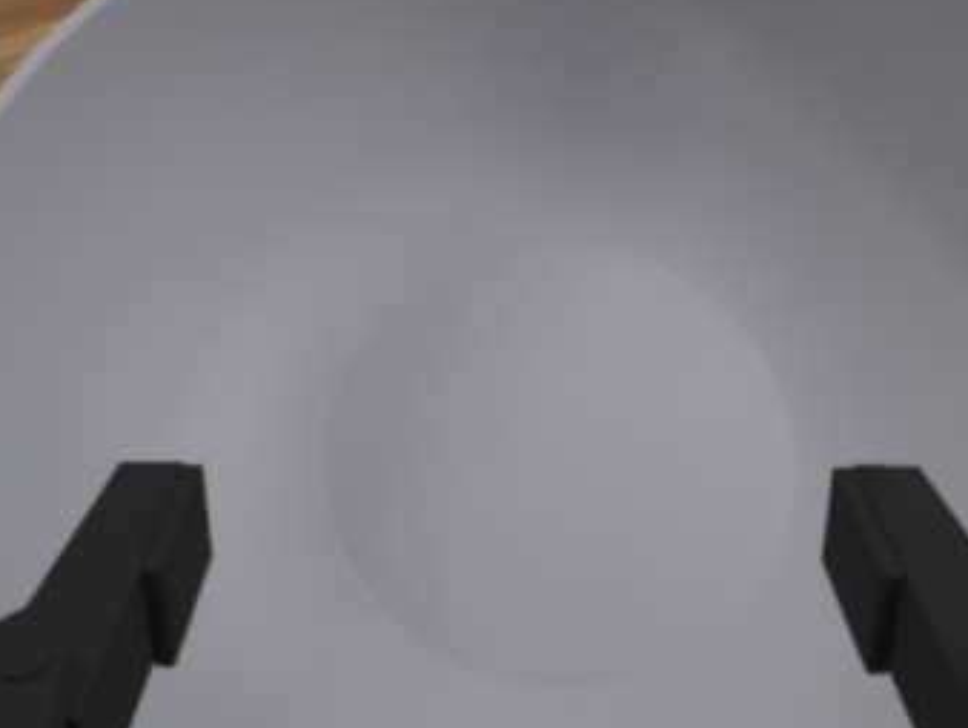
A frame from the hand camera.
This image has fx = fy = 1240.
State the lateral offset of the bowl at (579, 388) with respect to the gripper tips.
Right: 1.3 centimeters.
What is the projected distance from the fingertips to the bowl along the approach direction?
7.6 centimeters.
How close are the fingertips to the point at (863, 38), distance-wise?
12.3 centimeters.
